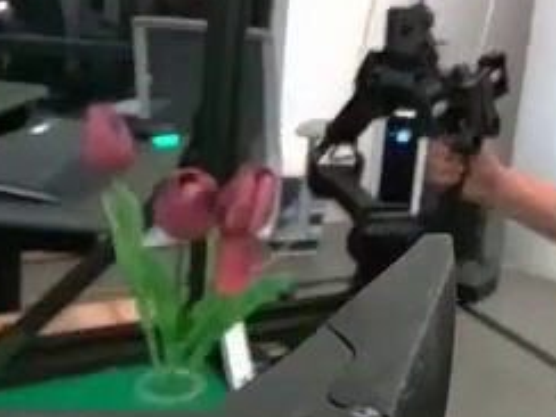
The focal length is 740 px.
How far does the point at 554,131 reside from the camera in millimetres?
3344

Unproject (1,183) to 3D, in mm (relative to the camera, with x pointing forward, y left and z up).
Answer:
(1179, 386, 41)

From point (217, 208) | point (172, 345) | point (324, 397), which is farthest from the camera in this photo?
point (172, 345)

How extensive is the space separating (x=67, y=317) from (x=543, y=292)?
2764 mm

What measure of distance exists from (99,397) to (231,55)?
36.7 centimetres

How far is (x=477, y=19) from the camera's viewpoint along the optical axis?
141.70 inches

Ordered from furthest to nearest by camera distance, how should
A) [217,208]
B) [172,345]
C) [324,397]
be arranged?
[172,345] > [217,208] > [324,397]

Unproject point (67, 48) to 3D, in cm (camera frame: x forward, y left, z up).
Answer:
(359.4, 93.1, 73.2)

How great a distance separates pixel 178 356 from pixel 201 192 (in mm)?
133

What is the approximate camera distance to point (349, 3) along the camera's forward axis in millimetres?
3556

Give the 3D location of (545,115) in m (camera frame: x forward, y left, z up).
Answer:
(3.387, -1.282, 0.443)

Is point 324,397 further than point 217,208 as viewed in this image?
No

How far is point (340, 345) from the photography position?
7.1 cm

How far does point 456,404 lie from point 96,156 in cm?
209.2

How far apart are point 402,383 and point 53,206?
114.5cm

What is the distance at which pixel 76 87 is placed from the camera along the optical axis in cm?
363.7

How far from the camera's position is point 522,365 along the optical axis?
265.3cm

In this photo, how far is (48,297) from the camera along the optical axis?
82.3 cm

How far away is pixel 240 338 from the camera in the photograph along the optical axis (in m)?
0.856

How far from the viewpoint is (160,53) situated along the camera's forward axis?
2401mm

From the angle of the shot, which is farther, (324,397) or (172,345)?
(172,345)

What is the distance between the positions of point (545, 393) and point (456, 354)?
369 millimetres
